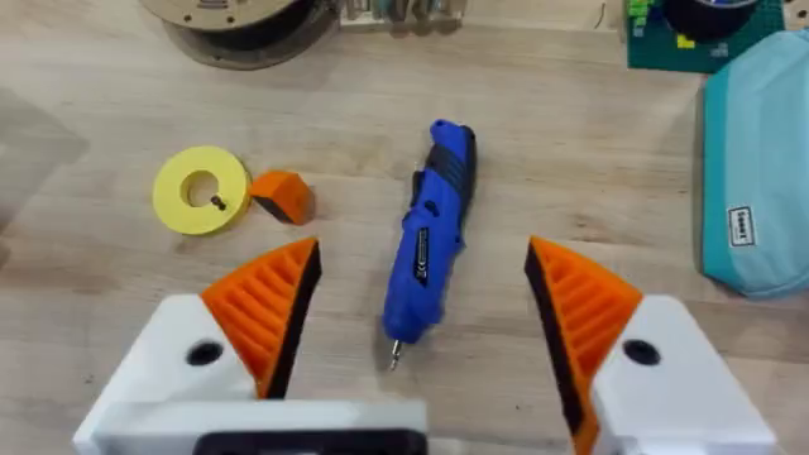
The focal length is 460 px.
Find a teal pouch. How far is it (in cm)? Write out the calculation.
Location: (759, 164)
Edges: (750, 47), (750, 297)
Span in the image = 297 − 47 = 250 px
True span ≈ 22.4 cm
Distance = focal length × true span / span in the image = 460 × 22.4 / 250 = 41.2 cm
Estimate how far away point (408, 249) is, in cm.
38.7
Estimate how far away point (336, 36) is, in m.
0.492
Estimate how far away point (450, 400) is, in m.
0.393
